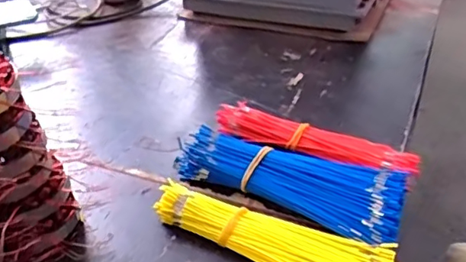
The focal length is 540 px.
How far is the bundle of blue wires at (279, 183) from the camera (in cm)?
58.6
